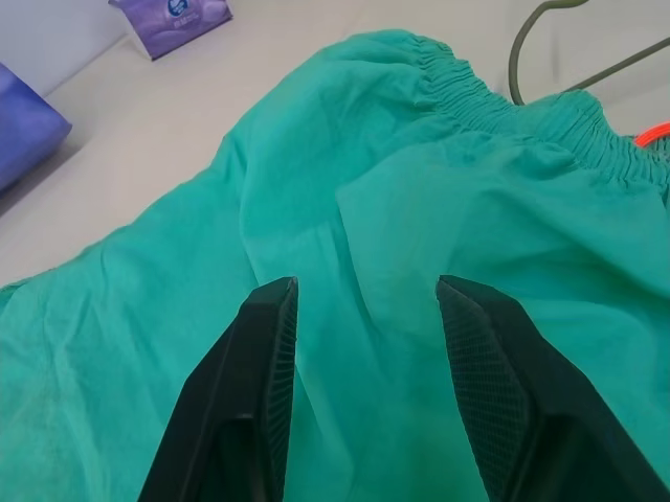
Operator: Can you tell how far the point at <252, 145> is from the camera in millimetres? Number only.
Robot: 203
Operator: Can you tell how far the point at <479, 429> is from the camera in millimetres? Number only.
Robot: 78
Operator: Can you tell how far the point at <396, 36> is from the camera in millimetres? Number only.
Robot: 219
